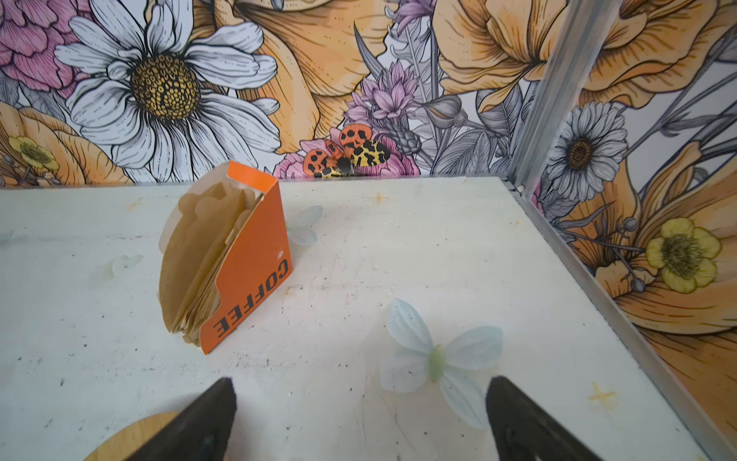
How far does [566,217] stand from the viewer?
387 mm

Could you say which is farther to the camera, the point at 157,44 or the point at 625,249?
the point at 157,44

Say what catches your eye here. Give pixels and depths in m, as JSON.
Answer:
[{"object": "orange sleeve", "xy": [251, 275], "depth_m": 0.226}]

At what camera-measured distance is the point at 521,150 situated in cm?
44.1

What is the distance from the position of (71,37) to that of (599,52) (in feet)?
2.25

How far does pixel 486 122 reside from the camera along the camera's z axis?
1.383 ft

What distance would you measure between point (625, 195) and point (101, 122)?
74.2 cm

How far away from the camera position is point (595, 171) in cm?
33.6

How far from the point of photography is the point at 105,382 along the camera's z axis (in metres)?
0.22

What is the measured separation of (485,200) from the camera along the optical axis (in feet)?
1.26

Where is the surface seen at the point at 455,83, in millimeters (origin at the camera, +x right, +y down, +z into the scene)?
(141, -225, 385)

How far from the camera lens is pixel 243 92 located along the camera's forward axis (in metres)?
0.39

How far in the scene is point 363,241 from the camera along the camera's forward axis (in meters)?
0.33

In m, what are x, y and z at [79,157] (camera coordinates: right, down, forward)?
(-0.493, -0.143, 0.451)

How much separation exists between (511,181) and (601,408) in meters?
0.36

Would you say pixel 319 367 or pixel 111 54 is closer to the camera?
pixel 319 367

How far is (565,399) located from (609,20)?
0.41 metres

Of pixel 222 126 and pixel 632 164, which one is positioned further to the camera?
pixel 222 126
